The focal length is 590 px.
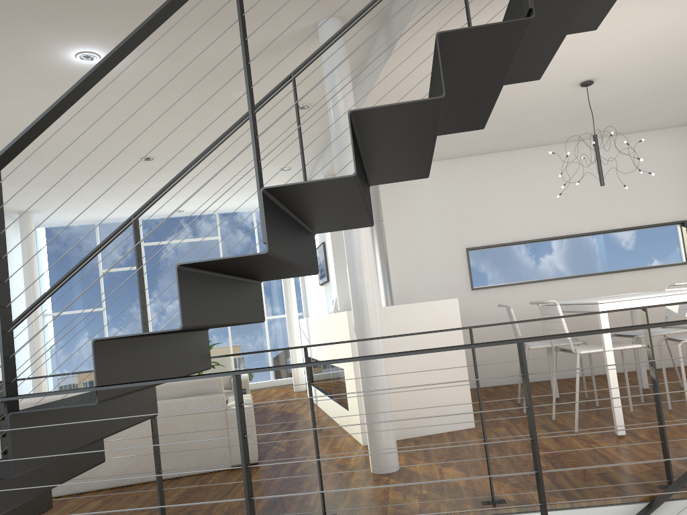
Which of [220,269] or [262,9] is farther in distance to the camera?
[262,9]

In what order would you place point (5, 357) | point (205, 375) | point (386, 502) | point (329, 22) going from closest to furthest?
point (205, 375) → point (5, 357) → point (386, 502) → point (329, 22)

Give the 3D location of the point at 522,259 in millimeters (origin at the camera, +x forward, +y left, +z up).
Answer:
(5711, -1717, 127)

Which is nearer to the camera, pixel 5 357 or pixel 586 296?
pixel 5 357

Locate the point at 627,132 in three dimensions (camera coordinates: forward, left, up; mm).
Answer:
(5536, -2644, 1310)

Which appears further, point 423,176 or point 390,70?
point 390,70

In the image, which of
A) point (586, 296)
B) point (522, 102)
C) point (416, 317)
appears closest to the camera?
point (416, 317)

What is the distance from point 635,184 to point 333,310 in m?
3.07

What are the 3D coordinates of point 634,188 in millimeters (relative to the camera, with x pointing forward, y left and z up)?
(5563, -2720, 789)

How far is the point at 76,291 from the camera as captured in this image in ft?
25.2

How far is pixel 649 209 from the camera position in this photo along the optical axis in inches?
218

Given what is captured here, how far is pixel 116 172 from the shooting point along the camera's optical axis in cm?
556

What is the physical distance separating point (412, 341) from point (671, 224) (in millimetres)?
3229

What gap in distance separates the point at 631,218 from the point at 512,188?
3.70 feet

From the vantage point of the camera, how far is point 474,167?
18.8ft

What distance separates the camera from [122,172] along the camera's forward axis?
18.4ft

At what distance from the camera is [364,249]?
310 cm

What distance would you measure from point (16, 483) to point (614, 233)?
17.4 feet

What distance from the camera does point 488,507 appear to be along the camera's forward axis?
2341 millimetres

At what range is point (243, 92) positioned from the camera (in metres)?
4.04

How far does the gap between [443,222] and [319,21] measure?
9.42 feet

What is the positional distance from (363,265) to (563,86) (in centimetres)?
213

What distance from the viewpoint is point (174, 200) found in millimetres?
7015
